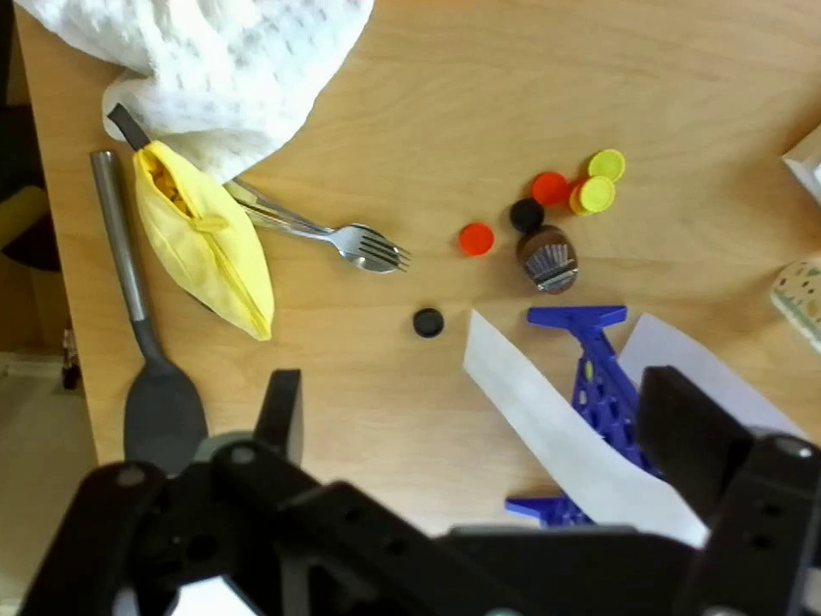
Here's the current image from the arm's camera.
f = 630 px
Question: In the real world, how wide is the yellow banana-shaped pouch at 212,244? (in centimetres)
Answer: Roughly 9.1 cm.

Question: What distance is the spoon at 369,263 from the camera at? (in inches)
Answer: About 23.8 in from the camera.

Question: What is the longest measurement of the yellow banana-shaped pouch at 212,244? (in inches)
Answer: 8.1 in.

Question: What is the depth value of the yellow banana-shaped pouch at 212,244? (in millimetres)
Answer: 551 mm, roughly.

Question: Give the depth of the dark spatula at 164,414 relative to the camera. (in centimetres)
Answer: The dark spatula at 164,414 sits about 68.1 cm away.

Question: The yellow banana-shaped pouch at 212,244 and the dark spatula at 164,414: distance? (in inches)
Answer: Approximately 9.0 in.

